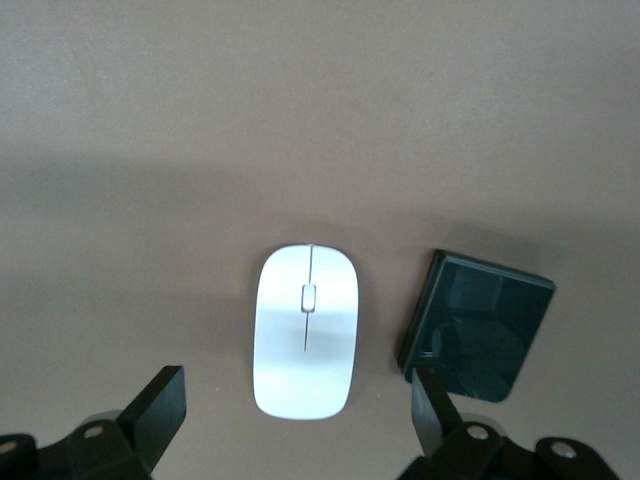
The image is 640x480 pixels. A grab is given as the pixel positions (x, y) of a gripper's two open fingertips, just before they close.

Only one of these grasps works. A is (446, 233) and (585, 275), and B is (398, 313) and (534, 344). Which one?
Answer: B

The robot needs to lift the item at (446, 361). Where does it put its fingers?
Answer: [[399, 306], [536, 342]]

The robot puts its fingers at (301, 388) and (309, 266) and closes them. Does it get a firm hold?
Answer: No

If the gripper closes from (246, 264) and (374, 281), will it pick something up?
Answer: Yes

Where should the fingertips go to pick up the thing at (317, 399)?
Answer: [[238, 325], [370, 334]]

